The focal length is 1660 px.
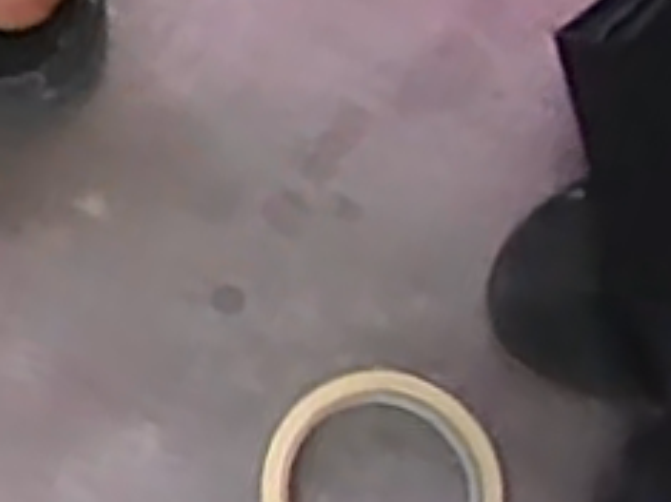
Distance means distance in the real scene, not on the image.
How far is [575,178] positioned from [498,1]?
3.63 inches

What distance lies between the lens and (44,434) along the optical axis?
0.694 meters

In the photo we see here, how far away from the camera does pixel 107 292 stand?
2.339 ft

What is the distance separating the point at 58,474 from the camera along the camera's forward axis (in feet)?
2.260

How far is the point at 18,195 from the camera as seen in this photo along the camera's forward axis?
0.720m

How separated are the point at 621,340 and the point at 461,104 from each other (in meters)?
0.123

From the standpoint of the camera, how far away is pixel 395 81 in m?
0.735

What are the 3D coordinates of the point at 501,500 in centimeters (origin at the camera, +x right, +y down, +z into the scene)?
(6.7, 10.1, 69.8)

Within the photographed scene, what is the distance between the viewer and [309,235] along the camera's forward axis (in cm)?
72.6

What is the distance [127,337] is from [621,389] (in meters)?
0.207

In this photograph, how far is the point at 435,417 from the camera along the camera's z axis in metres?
0.699

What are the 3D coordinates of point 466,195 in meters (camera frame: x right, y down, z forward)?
(0.057, -0.024, 0.732)

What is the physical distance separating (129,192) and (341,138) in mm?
96

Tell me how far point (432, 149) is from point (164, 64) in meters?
0.125

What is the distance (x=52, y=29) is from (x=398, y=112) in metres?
0.156

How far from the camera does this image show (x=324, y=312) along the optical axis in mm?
719

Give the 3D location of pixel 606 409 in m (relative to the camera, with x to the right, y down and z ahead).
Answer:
(0.112, 0.065, 0.711)

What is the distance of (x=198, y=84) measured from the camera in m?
0.737
